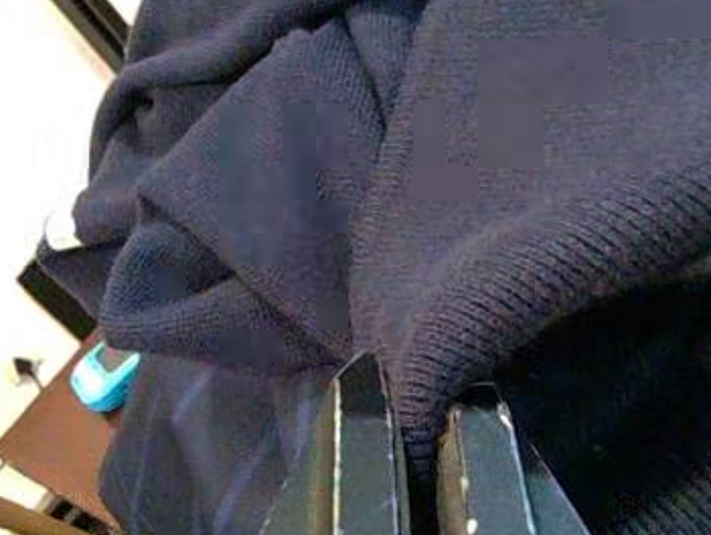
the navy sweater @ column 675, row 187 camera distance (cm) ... 8.1
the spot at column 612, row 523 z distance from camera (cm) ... 9.7
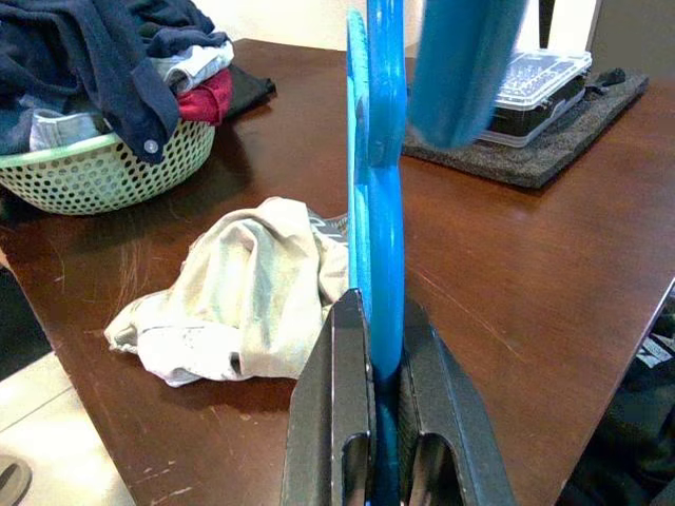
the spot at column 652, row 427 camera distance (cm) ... 30.0
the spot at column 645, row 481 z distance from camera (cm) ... 29.9
